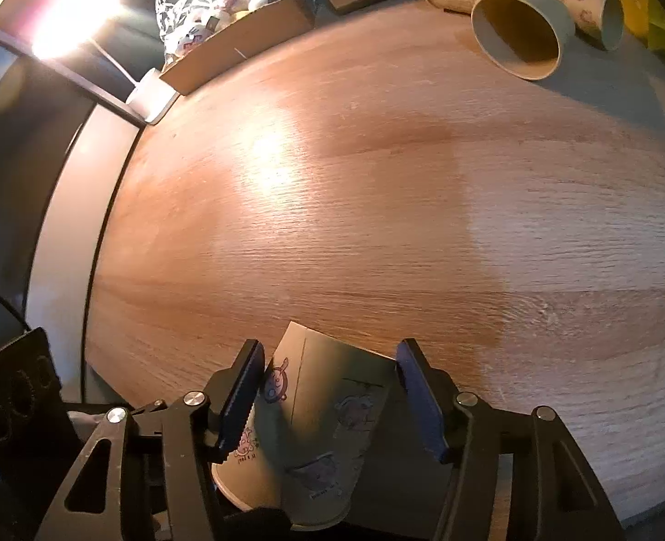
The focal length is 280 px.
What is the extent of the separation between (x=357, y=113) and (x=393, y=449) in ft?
0.743

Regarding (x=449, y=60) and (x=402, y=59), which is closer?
(x=449, y=60)

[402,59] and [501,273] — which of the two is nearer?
[501,273]

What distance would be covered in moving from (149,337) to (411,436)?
258 millimetres

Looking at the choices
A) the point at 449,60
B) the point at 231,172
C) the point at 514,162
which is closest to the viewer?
the point at 514,162

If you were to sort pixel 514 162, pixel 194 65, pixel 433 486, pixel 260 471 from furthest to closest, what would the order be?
1. pixel 194 65
2. pixel 514 162
3. pixel 433 486
4. pixel 260 471

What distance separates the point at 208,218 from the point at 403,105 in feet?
0.621

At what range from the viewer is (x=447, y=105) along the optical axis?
0.162 m

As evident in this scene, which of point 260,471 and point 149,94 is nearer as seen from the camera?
point 260,471

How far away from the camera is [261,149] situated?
0.752ft

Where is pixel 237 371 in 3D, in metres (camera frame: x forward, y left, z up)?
(0.090, 0.033, -0.035)

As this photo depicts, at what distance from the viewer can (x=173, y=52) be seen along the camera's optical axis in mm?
267

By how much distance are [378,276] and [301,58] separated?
0.265 metres

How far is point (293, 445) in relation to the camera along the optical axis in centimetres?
9.0

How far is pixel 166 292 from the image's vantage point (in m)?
0.241

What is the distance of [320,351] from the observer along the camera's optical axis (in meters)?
0.102

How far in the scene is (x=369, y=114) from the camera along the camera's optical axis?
7.41 inches

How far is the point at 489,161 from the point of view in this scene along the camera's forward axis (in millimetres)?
141

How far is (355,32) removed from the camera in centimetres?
23.0

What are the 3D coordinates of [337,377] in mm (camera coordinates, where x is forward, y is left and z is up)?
(99, -2, -39)

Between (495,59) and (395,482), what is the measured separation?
11.68 inches

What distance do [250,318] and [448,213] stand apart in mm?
144

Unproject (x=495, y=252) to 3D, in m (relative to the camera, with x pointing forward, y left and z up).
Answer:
(0.130, -0.085, 0.009)
